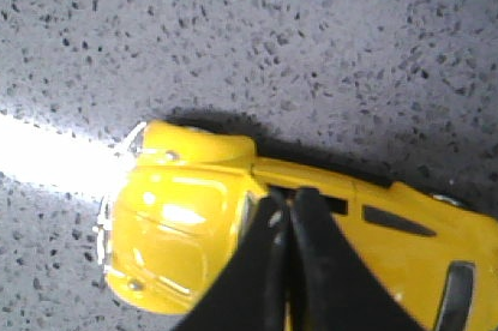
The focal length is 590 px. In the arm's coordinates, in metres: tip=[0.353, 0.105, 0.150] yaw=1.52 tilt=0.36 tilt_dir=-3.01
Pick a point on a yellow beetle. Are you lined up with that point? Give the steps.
Yellow beetle: pixel (447, 260)
Going straight down, the gripper lands at: (308, 193)
Error right in the image: about 0.033 m
Error up in the image: about -0.010 m
Image right, in the arm's axes = (cos(yaw), sin(yaw)) = (cos(1.52), sin(1.52)) = (0.051, 0.999)
Image up, in the arm's axes = (-sin(yaw), cos(yaw)) = (-0.999, 0.051)
Move = error right * image right + error up * image up = 0.033 * (0.051, 0.999) + (-0.010) * (-0.999, 0.051) = (0.012, 0.032) m
New position = tip + move = (0.353, 0.105) + (0.012, 0.032) = (0.365, 0.137) m
Distance to move = sqrt(0.012^2 + 0.032^2) = 0.034 m
Lined up (within 0.02 m)? 0.034 >= 0.02, so no
